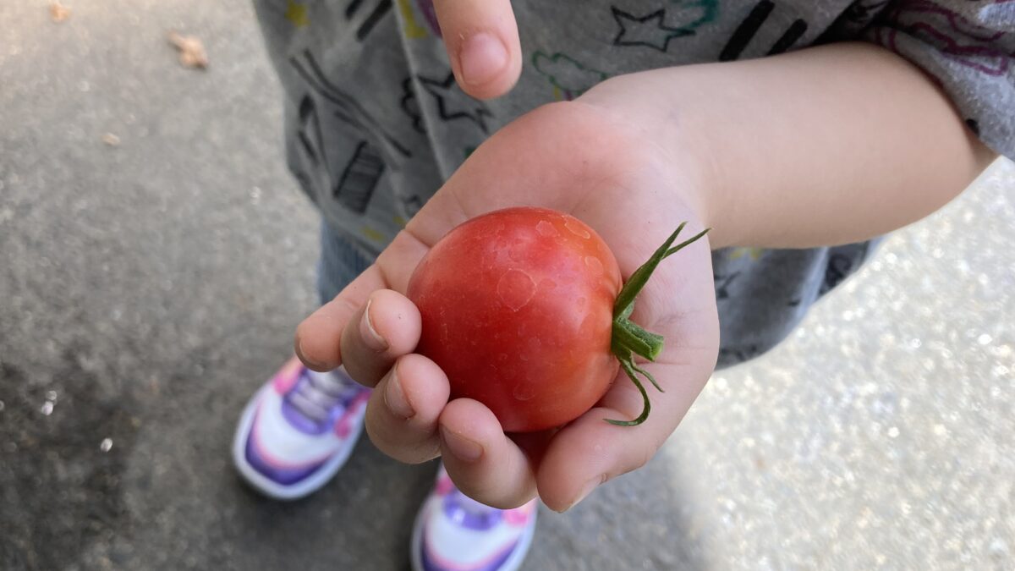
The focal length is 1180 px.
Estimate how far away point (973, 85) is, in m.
0.32
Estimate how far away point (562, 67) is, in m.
0.35
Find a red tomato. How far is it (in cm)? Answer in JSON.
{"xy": [519, 315], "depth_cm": 26.1}
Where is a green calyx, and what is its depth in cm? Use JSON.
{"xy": [638, 334], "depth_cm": 26.3}
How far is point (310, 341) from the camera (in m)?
0.29
